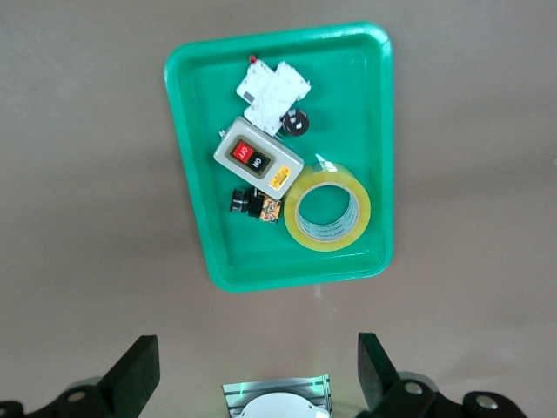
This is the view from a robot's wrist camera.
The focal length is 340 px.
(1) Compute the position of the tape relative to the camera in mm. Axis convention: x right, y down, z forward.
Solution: (72, 30, 451)
